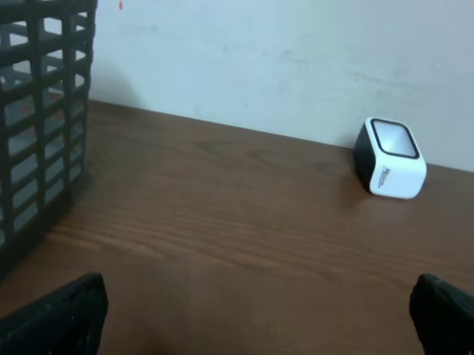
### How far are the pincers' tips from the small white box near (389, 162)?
Something like 44.1 cm.

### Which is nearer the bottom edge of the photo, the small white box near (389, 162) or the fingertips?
The fingertips are closer to the bottom edge than the small white box near (389, 162).

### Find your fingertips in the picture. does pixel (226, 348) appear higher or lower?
In the picture, pixel (226, 348) appears lower than the fingertips.

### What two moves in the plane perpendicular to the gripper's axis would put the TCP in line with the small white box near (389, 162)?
It's 19.9 cm to the right and 11.9 cm down.

